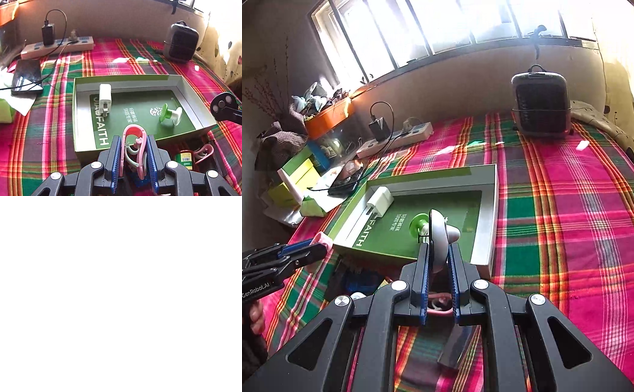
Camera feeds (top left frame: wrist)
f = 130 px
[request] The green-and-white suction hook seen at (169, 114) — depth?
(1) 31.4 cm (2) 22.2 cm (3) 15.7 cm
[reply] (2)
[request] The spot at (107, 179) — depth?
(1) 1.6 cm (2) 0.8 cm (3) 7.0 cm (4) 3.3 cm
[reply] (3)
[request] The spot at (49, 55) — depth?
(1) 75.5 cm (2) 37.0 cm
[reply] (2)
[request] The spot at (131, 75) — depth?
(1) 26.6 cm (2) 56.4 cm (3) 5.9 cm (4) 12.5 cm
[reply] (1)
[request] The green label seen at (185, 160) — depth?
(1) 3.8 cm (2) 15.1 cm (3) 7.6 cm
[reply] (2)
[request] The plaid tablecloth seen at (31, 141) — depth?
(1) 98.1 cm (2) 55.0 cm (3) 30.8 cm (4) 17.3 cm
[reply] (4)
